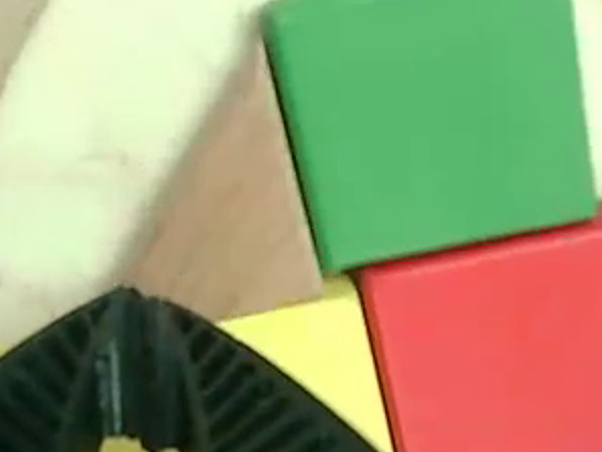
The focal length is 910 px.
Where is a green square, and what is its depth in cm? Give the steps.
Pixel: (428, 78)
Edge pixels: (290, 134), (578, 74)
Size in the image = √((578 − 290)² + (134 − 74)²) = 294 px
Physical size ≈ 3.4 cm
Distance = focal length × physical size ÷ size in the image = 910 × 3.4 ÷ 294 = 10.5 cm
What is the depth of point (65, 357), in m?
0.107
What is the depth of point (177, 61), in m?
0.117
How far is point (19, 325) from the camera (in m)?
0.130
